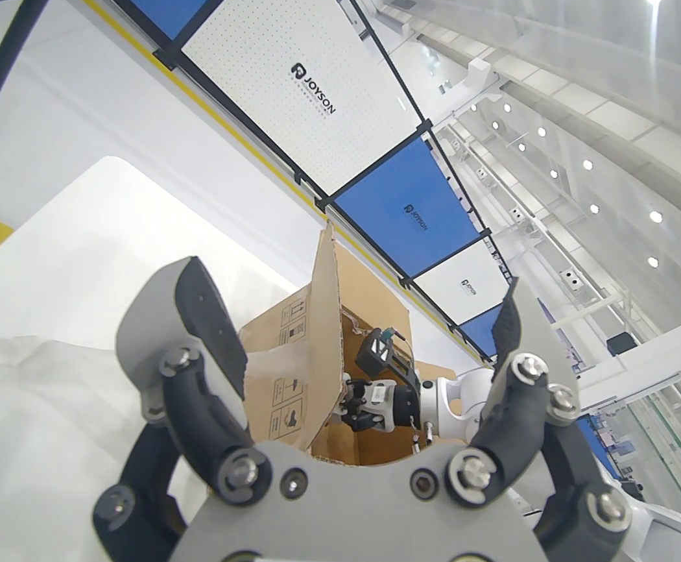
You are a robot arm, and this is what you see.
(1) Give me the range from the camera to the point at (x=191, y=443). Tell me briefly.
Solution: Around 7 cm.
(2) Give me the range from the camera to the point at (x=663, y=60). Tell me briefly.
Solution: Around 363 cm.
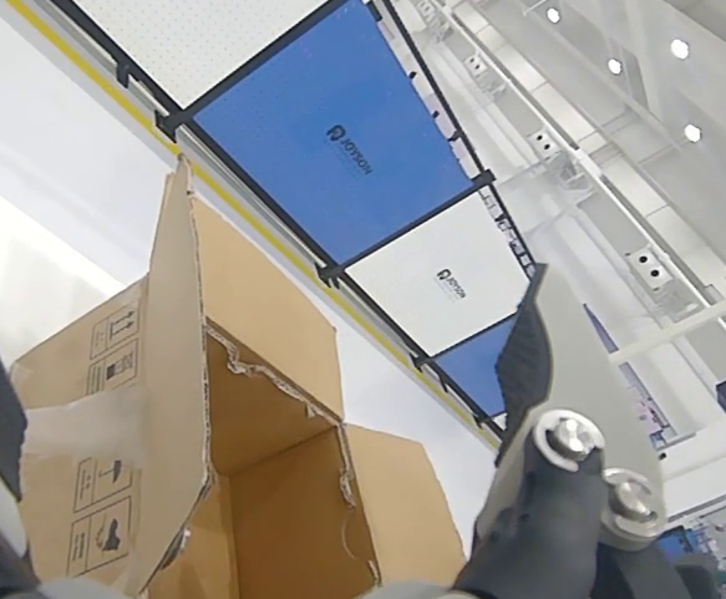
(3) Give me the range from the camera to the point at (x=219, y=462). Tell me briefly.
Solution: Around 67 cm.
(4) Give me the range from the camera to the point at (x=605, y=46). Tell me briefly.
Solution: Around 735 cm.
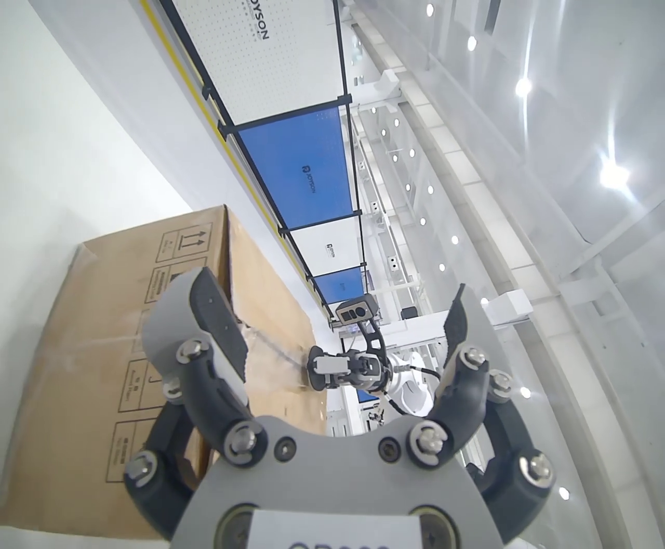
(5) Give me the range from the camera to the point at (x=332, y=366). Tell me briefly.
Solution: Around 34 cm.
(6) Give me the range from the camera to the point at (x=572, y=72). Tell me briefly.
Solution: Around 319 cm.
